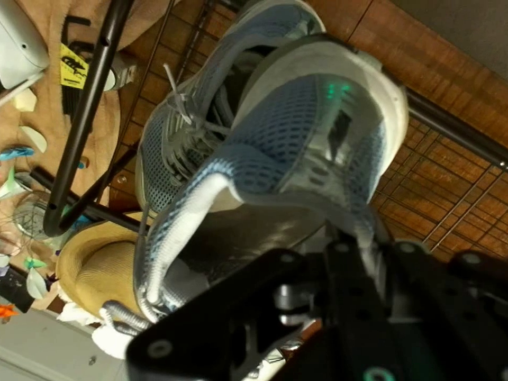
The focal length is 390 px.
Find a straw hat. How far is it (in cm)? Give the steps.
Position in the image: (93, 270)
Edge pixels: (94, 224), (99, 308)
Span in the image = √((99 - 94)² + (308 - 224)²) = 84 px
True span ≈ 18.1 cm
Distance from the camera = focal length · true span / span in the image = 390 · 18.1 / 84 = 84.0 cm
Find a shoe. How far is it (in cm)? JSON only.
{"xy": [303, 157], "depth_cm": 13.7}
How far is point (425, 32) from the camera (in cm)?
65.9
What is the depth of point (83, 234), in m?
0.82
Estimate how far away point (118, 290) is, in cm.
77.9
